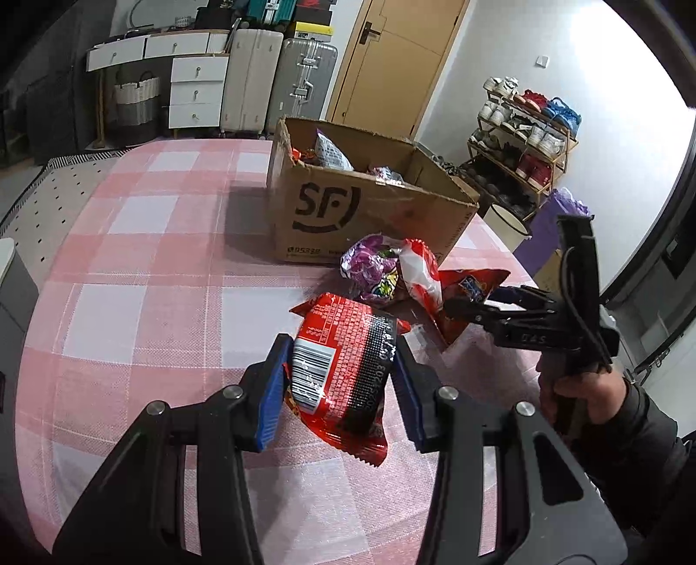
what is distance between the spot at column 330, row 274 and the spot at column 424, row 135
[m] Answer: Roughly 2.693 m.
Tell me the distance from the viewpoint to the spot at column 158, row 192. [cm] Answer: Roughly 29.2 cm.
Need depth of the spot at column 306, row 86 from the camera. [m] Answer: Roughly 1.381 m.
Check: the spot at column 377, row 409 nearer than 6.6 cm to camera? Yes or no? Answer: No.
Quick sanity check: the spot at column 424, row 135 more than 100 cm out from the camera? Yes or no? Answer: Yes.
